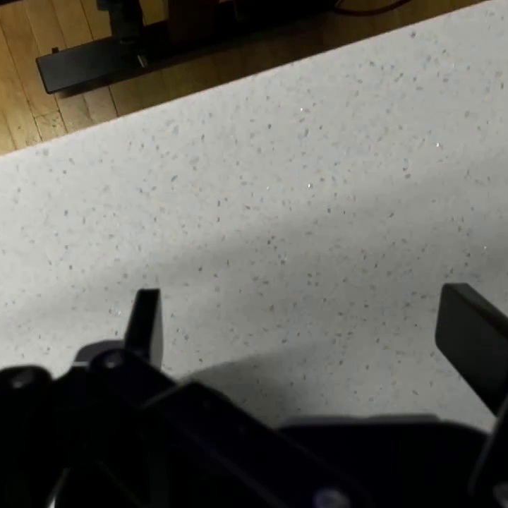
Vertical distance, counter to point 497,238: 0.0 cm
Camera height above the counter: 29.6 cm
